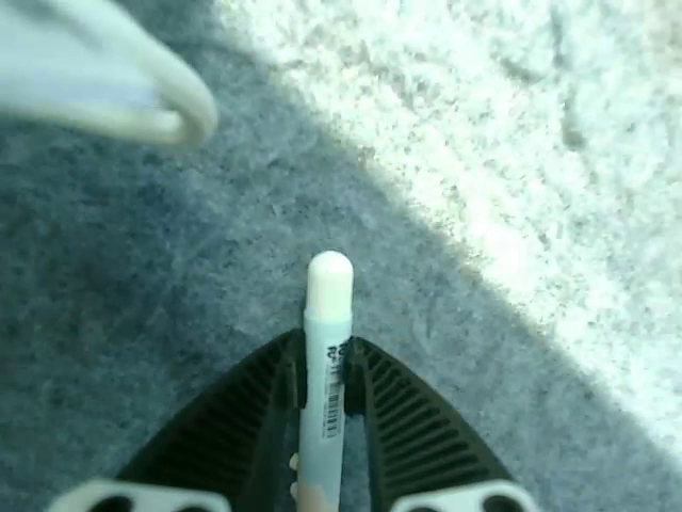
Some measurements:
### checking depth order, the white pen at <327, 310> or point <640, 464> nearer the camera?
The white pen at <327, 310>

